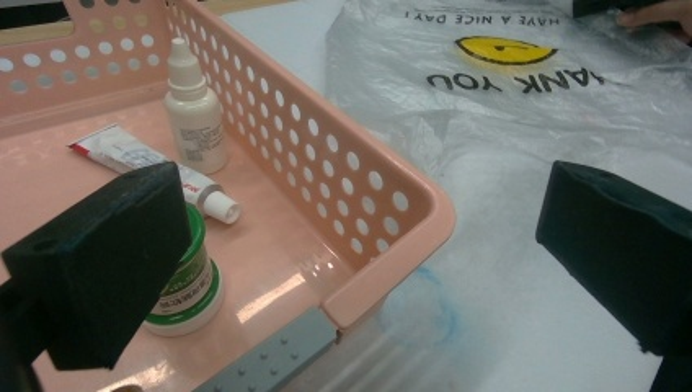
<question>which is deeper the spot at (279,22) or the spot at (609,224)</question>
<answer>The spot at (279,22).</answer>
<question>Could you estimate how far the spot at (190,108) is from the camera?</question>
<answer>0.203 m.</answer>
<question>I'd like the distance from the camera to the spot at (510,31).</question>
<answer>0.476 m.</answer>
